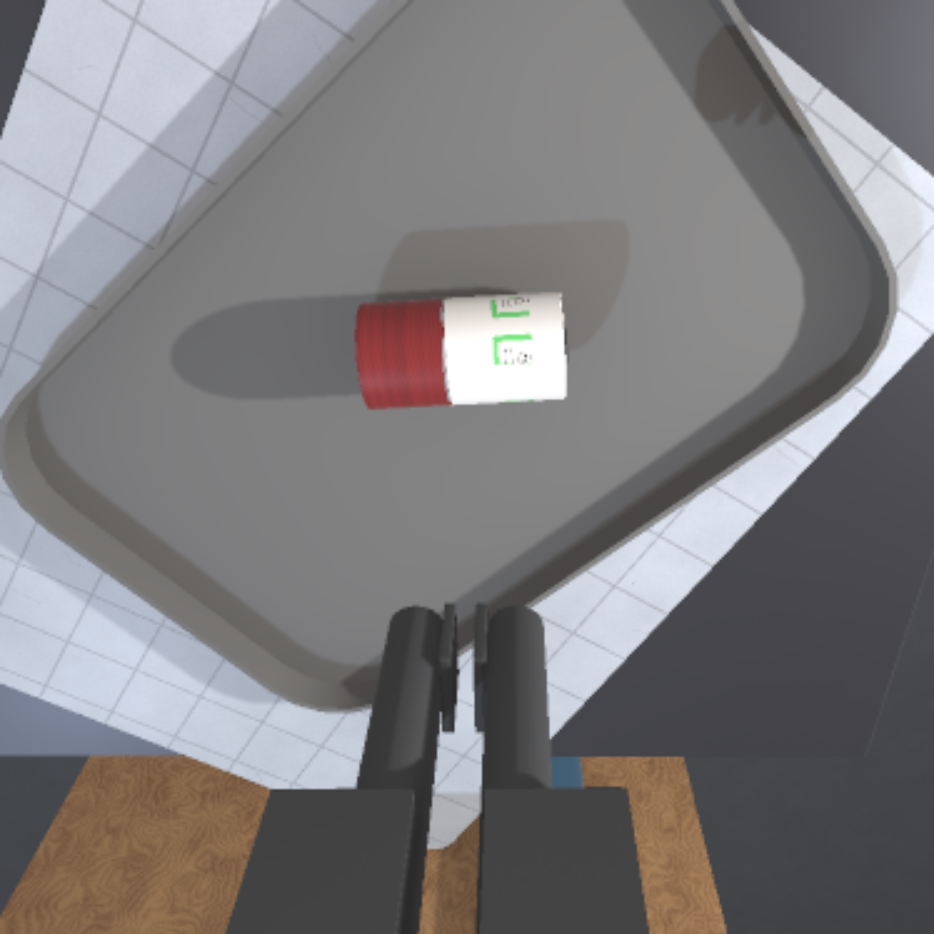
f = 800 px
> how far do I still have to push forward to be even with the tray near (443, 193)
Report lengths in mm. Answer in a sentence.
Depth-wise, along the approach, the tray near (443, 193) lies in front of the fingers by 117 mm.
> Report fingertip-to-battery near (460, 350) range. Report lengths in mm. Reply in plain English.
Straight-line range from the fingertips to the battery near (460, 350): 92 mm.
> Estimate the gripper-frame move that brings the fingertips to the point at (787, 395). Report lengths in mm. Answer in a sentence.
Relative to the gripper's fingertips, the point at (787, 395) is positioned 105 mm right, 4 mm up and 119 mm forward.
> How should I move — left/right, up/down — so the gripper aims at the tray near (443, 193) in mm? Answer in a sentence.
The planar move that aligns the end effector with the tray near (443, 193) is 11 mm left and 71 mm up.
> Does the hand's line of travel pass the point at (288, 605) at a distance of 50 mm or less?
no
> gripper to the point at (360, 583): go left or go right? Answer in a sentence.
Measured against the claw, the point at (360, 583) lies left.
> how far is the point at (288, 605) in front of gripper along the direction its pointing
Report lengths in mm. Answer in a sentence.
Ignoring sideways offset, the point at (288, 605) is ahead of the fingertips along the gripper's pointing direction by 118 mm.
